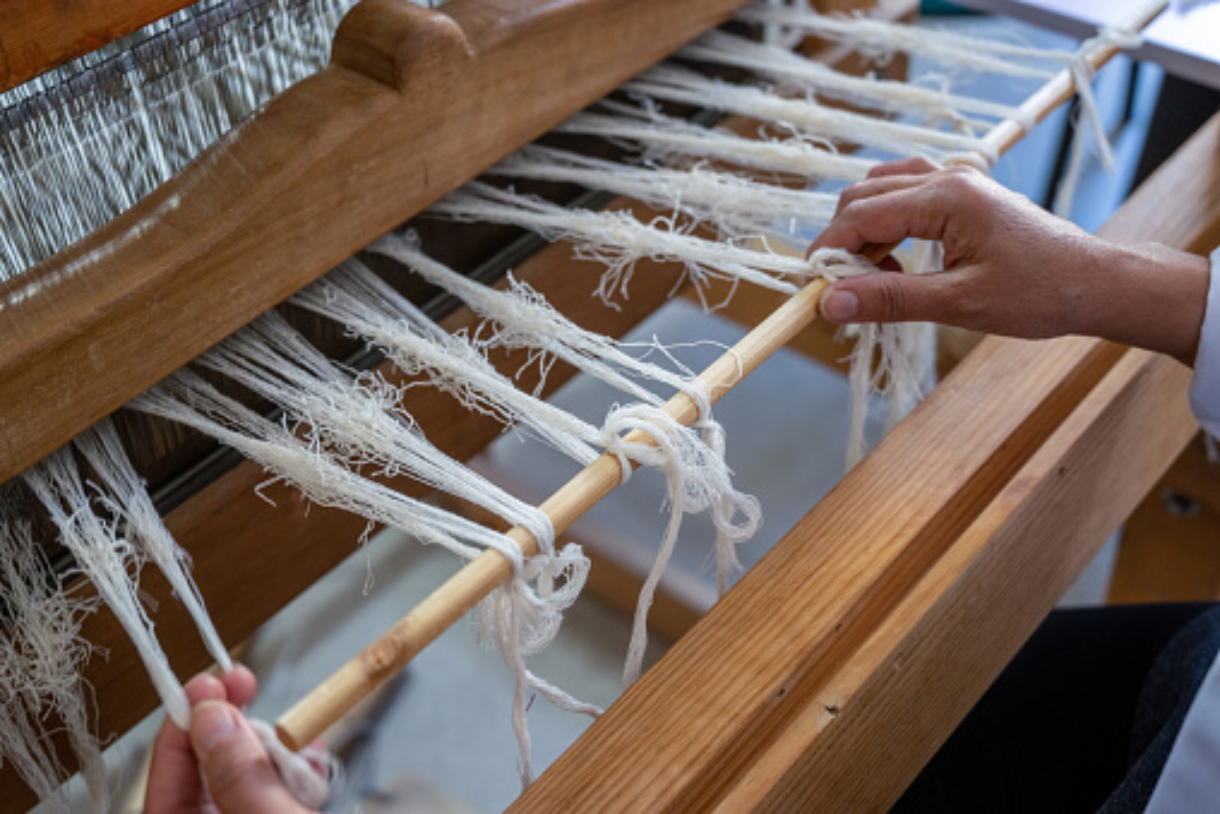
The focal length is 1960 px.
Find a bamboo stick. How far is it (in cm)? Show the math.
Pixel: (498, 565)
Edge pixels: (282, 738), (824, 286)
Apparent span = sqrt((824 - 282)**2 + (738 - 286)**2) = 706 px
Actual span ~ 31.0 cm
Depth = focal length * actual span / apparent span = 1960 * 31.0 / 706 = 86.1 cm
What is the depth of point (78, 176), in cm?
102.9
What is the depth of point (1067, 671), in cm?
117.3
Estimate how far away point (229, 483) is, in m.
1.035
